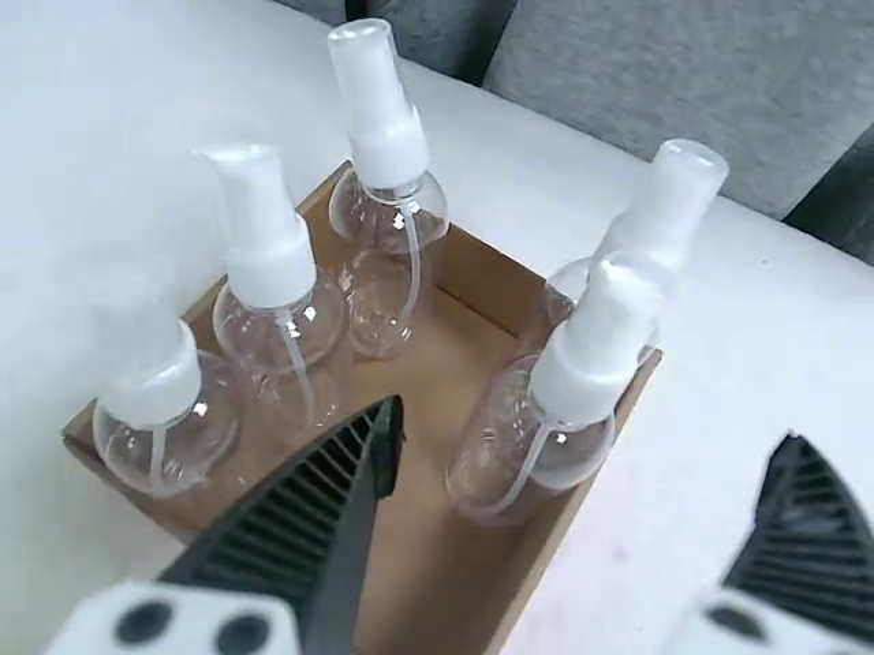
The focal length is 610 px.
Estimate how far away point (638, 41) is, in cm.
30.1
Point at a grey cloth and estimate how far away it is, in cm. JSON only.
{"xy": [766, 81], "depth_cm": 28.6}
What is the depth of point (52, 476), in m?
0.24
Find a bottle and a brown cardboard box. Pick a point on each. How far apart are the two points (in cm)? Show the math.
Bottle: pixel (389, 224), depth ≈ 19.8 cm
Brown cardboard box: pixel (451, 583), depth ≈ 24.2 cm
Difference across the image ≈ 13.5 cm
Depth difference = 24.2 − 19.8 = 4.4 cm
Distance = √(difference across the image² + depth difference²) = √(13.5² + 4.4²) = 14.2 cm
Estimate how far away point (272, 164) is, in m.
0.14
